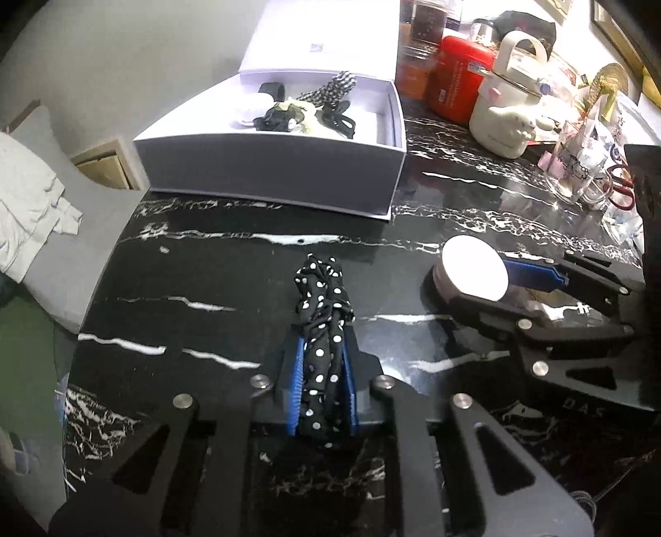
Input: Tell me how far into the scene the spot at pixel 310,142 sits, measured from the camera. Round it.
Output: 15 cm
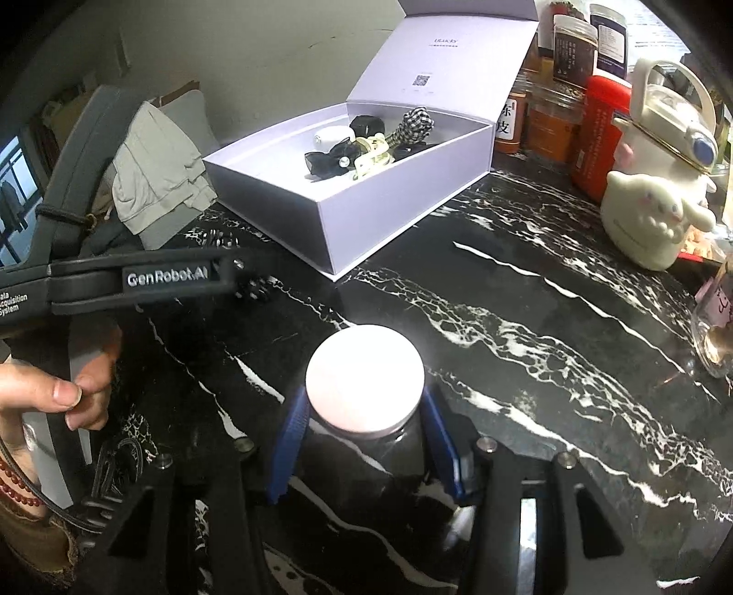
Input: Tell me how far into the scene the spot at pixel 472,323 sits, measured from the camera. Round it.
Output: 15 cm
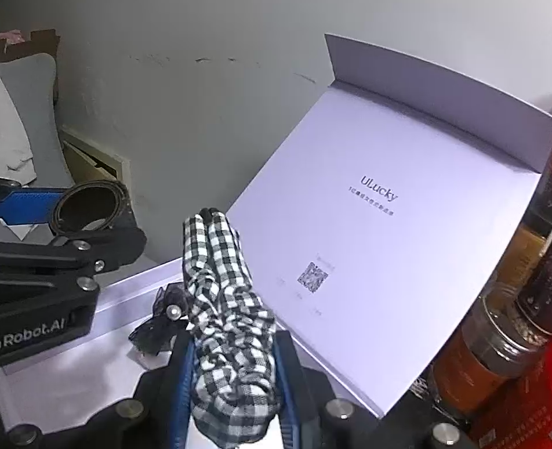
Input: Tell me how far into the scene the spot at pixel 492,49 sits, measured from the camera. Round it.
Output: 30 cm
